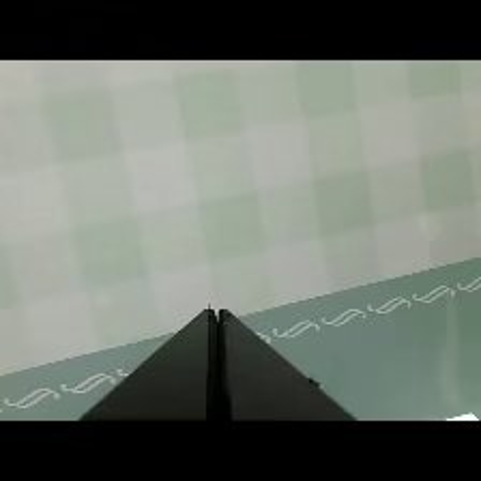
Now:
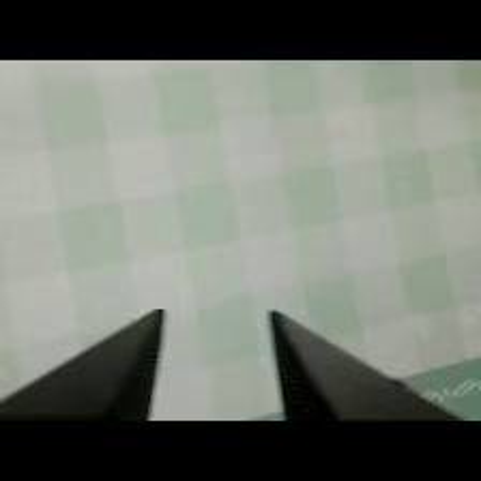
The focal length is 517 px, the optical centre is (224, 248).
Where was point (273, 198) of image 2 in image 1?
[280, 90]
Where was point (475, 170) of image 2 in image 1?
out of view
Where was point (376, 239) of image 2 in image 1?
[391, 136]
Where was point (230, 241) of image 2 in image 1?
[233, 138]
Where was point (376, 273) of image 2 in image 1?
[389, 174]
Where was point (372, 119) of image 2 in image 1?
out of view
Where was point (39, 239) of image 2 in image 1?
[25, 136]
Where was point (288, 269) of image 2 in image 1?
[295, 169]
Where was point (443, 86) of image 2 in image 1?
out of view
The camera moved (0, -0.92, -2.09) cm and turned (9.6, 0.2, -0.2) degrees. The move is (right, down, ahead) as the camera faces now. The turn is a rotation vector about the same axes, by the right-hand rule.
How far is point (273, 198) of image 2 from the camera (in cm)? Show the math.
Match in image 1: (280, 90)
Lens distortion: small
With the camera's turn undone = (280, 90) rotated by (-9.6, -0.2, 0.2) degrees = (277, 181)
Shift in y = 181 - 198 = -17 px
Pixels from centre = 181 - 248 = -67 px
Depth = (focal length * move down - pixels from centre * move ahead) / shift = (517 * (-0.92) - (-67) * (-2.09)) / (-17) = (-475.64 - 140.03) / (-17) = -615.67 / (-17) = 36.2 cm
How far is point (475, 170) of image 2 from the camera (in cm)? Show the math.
Match in image 1: out of view, so can't triangulate
Depth by eye: about 39.5 cm
